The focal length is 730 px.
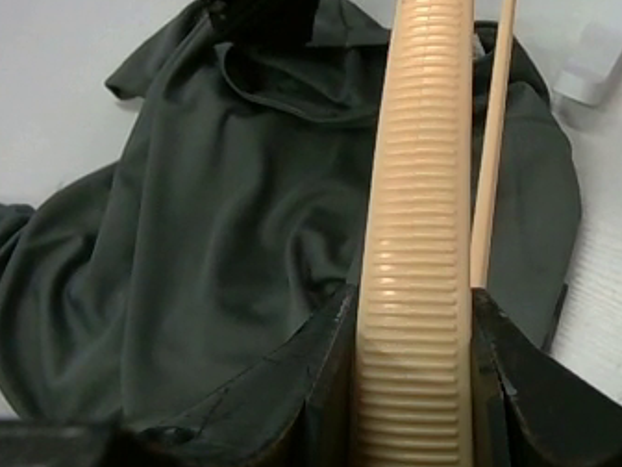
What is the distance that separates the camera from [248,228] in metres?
0.47

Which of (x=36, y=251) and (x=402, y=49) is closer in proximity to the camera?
(x=402, y=49)

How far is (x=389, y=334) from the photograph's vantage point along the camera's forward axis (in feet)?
0.35

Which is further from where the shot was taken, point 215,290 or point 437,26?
point 215,290

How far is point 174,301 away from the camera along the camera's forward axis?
45.7cm

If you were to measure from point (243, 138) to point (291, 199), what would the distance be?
0.06 m

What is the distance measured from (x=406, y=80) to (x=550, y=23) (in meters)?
0.41

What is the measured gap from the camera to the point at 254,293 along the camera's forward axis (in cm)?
45.0

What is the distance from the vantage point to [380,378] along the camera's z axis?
0.339ft

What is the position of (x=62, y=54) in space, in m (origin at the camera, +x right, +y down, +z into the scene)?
(-0.210, -0.153, 0.646)

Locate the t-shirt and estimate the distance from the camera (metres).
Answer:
[232, 202], 0.481 metres

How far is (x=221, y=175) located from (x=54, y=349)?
0.485ft

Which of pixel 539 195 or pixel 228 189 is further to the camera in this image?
pixel 228 189

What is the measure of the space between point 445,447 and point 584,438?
3.1 centimetres

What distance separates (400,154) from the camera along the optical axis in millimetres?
115

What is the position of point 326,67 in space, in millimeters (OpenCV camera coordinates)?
(12, -118, 520)

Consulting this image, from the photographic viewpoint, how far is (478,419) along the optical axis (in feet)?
0.33

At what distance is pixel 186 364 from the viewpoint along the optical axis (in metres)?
0.43
